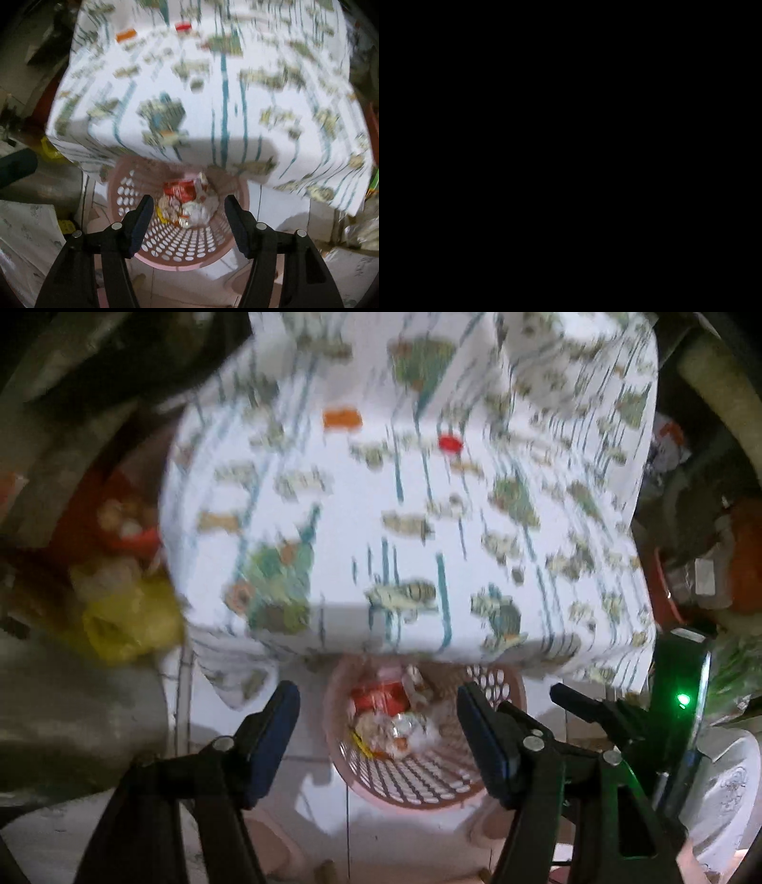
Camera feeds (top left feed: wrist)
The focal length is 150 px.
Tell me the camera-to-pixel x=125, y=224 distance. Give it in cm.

Maybe 7.6 centimetres.

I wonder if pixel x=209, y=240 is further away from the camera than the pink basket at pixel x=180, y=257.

Yes.

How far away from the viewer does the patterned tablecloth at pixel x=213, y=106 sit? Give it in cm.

11.9 centimetres from the camera.

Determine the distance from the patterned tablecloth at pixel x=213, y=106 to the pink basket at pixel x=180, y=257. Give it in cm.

Around 24.3 centimetres, point to point.

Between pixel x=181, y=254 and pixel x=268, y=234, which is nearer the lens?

Pixel x=268, y=234 is closer.

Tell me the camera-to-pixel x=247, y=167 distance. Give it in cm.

Depth: 12.6 centimetres.

